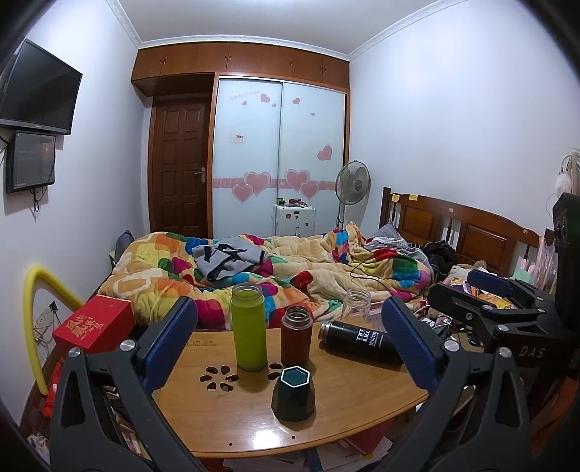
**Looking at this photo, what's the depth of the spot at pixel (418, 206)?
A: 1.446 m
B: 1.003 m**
A

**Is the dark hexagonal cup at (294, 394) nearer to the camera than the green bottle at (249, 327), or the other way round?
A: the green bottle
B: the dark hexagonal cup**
B

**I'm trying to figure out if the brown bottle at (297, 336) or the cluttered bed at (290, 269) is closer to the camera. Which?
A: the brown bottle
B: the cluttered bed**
A

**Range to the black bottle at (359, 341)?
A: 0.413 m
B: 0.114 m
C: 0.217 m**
A

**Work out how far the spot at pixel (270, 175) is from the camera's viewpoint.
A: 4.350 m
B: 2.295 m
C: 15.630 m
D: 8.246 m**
B

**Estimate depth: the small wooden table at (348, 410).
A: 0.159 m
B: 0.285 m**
B

